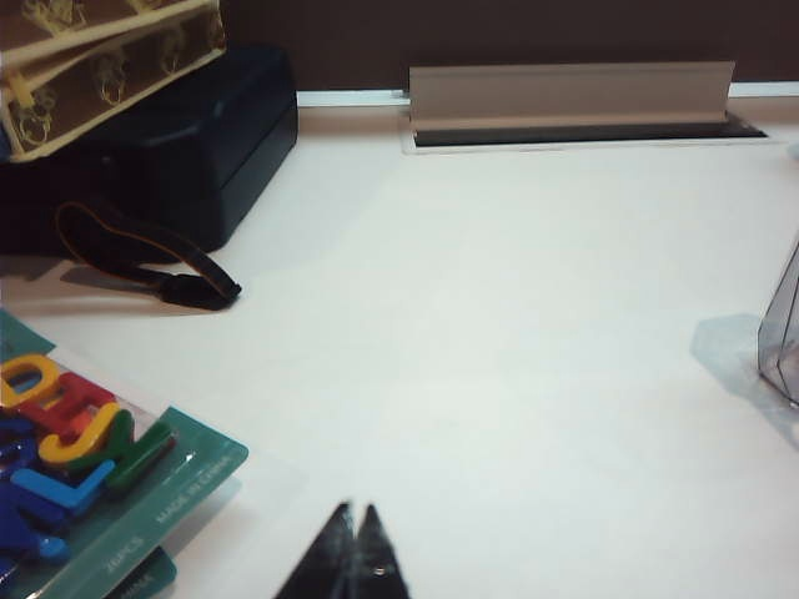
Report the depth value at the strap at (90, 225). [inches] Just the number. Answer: 14.3
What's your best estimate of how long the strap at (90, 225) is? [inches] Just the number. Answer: 4.7
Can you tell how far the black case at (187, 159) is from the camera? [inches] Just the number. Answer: 14.5
